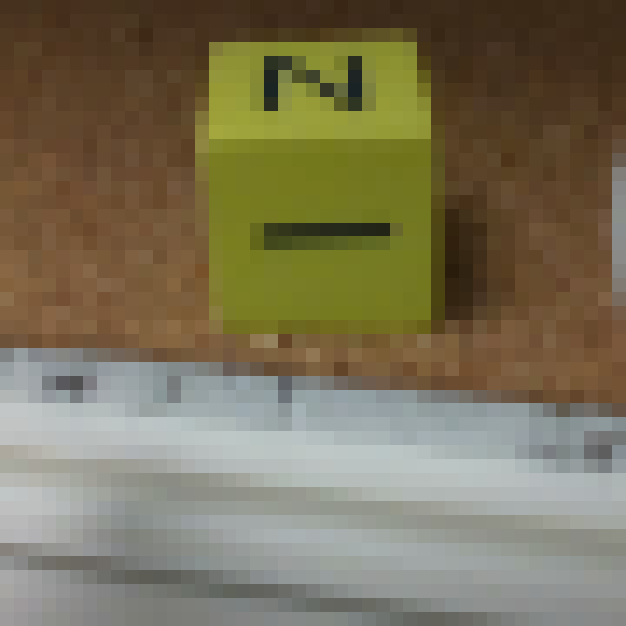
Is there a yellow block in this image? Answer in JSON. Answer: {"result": true}
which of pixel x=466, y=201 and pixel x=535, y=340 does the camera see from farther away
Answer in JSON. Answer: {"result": "pixel x=466, y=201"}
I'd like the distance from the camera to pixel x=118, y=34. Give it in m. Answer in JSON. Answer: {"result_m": 0.322}
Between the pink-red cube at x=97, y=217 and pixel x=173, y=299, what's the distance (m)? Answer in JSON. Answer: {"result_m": null}
